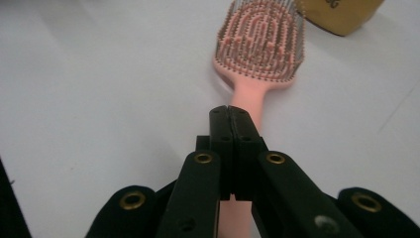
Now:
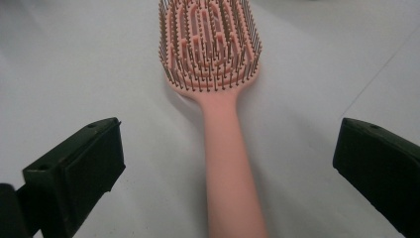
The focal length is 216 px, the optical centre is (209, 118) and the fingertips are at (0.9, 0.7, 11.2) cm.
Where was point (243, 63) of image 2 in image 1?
[282, 70]
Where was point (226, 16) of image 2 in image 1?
[281, 34]
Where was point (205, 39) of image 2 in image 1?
[257, 42]
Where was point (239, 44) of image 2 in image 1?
[284, 57]
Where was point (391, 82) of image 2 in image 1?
[415, 109]
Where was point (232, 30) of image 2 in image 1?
[282, 45]
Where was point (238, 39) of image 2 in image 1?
[284, 53]
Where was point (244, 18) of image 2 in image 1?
[295, 41]
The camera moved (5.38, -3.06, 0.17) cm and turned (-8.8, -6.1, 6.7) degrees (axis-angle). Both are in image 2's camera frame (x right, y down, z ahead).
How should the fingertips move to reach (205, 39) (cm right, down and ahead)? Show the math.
Match in image 1: (257, 42)
Lens distortion: small
Without the rotation = (257, 42) rotated by (8.8, 6.1, -6.7) degrees = (274, -8)
Shift in x = 274 − 205 = 69 px
Pixels from centre = 274 − 209 = 65 px
Depth = (focal length × move right − pixels from centre × move ahead) ÷ shift = (216 × 5.38 − 65 × 0.17) ÷ 69 = (1162.08 − 11.05) ÷ 69 = 1151.03 ÷ 69 = 16.7 cm
Right of the camera = (x − centre x) × depth ÷ focal length = (205 − 209) × 16.7 ÷ 216 = -0.3 cm
Down from the camera = (y − centre y) × depth ÷ focal length = (39 − 118) × 16.7 ÷ 216 = -6.1 cm
From the fingertips = (right, down, depth) − fingertips = (-0.3, -6.1, 16.7) − (0.9, 0.7, 11.2) = (-1.2, -6.8, 5.5) cm
Would the fingertips close on that exact spot? no
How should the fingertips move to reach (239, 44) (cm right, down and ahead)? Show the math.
Match in image 1: (284, 57)
Lens distortion: small
Without the rotation = (284, 57) rotated by (8.8, 6.1, -6.7) degrees = (306, 5)
Shift in x = 306 − 239 = 67 px
Pixels from centre = 306 − 209 = 97 px
Depth = (focal length × move right − pixels from centre × move ahead) ÷ shift = (216 × 5.38 − 97 × 0.17) ÷ 67 = (1162.08 − 16.49) ÷ 67 = 1145.59 ÷ 67 = 17.1 cm
Right of the camera = (x − centre x) × depth ÷ focal length = (239 − 209) × 17.1 ÷ 216 = 2.4 cm
Down from the camera = (y − centre y) × depth ÷ focal length = (44 − 118) × 17.1 ÷ 216 = -5.9 cm
From the fingertips = (right, down, depth) − fingertips = (2.4, -5.9, 17.1) − (0.9, 0.7, 11.2) = (1.5, -6.6, 5.9) cm
Would the fingertips close on that exact spot? no
